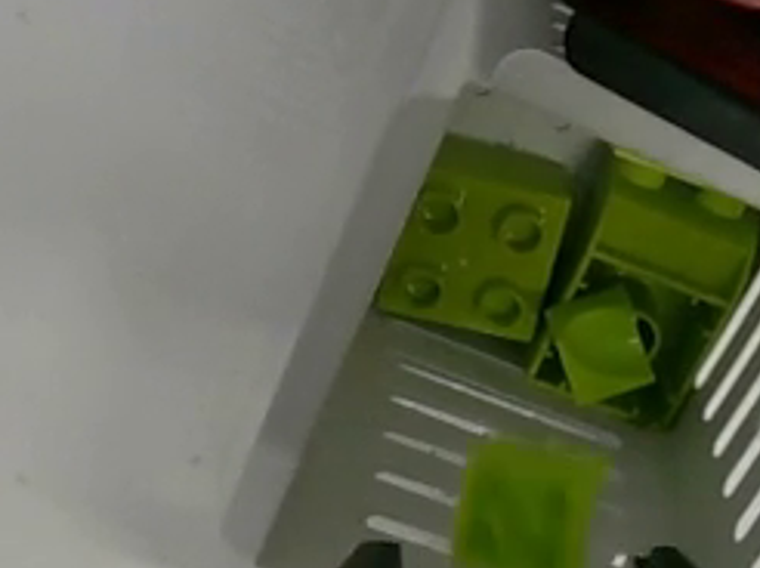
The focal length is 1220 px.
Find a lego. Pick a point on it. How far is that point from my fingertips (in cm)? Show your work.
Where the fingertips would meet: at (515, 562), depth: about 14.9 cm
Lego: at (471, 263), depth: about 23.5 cm
Ahead = object depth - fingertip depth = 23.5 - 14.9 = 8.6 cm
Right of the fingertips: about -1.0 cm
Down from the fingertips: about -4.5 cm
Straight-line distance = sqrt(ahead^2 + right^2 + down^2) = sqrt(8.6^2 + (-1.0)^2 + (-4.5)^2) = 9.8 cm
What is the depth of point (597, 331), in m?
0.233
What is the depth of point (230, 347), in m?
0.265
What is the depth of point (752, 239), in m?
0.234
